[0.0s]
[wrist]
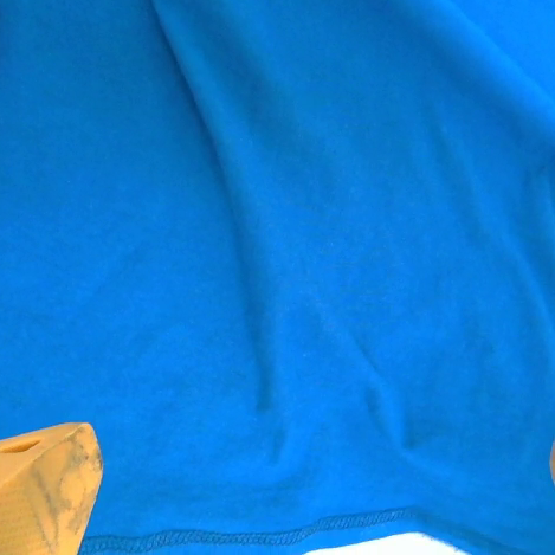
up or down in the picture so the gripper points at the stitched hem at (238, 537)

Down.

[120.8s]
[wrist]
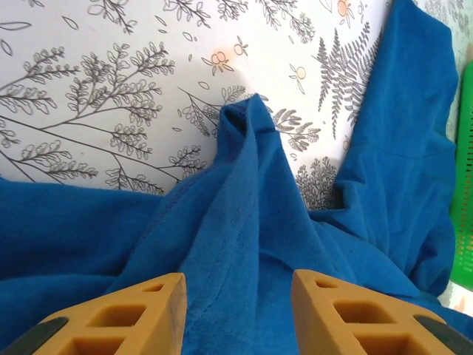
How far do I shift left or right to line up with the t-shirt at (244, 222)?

Right 0.2 centimetres.

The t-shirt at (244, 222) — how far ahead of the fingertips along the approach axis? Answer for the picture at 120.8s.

About 2.2 centimetres.

